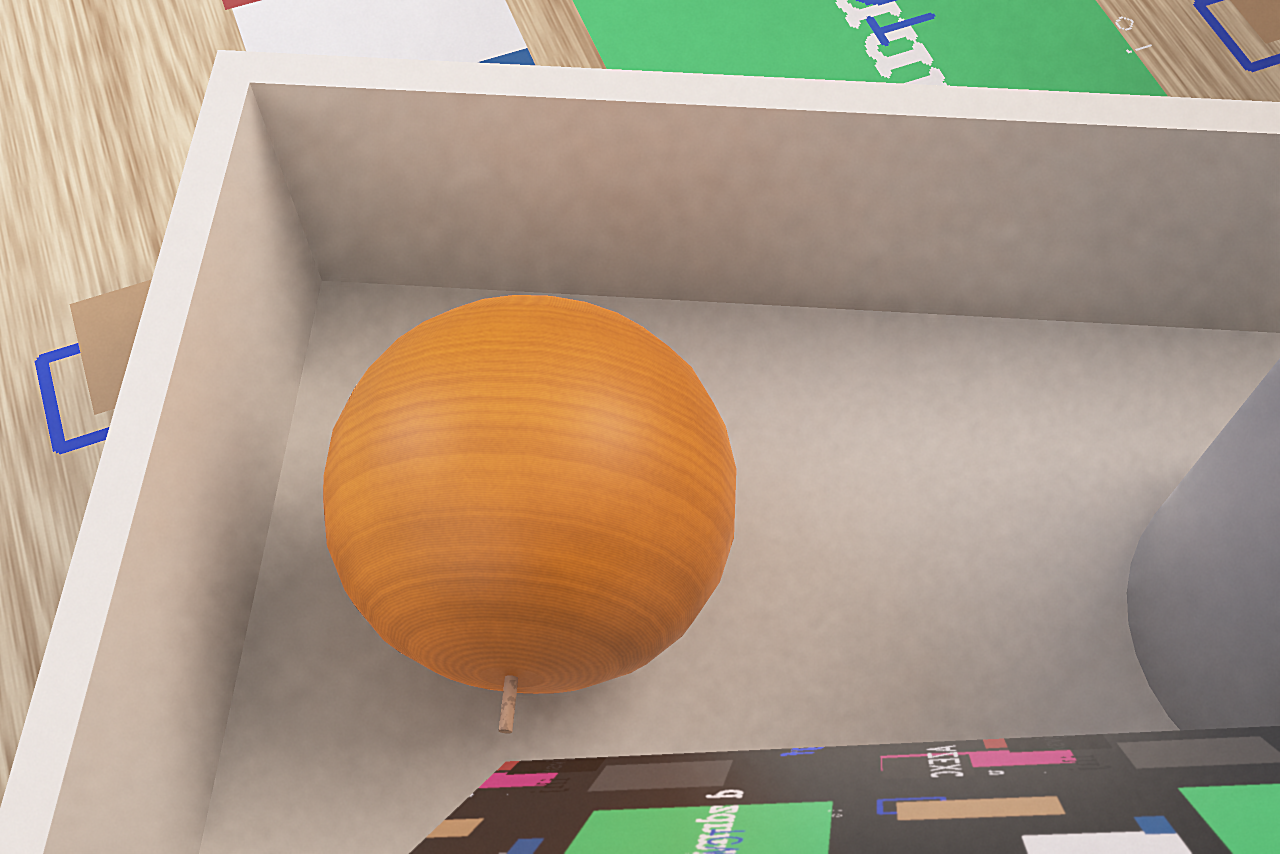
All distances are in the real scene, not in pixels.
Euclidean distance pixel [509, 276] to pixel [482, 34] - 9 centimeters
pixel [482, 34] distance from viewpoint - 39 centimeters
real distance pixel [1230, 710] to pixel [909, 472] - 9 centimeters
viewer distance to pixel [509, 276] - 34 centimeters
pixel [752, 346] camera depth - 33 centimeters
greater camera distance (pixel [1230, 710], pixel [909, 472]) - pixel [909, 472]
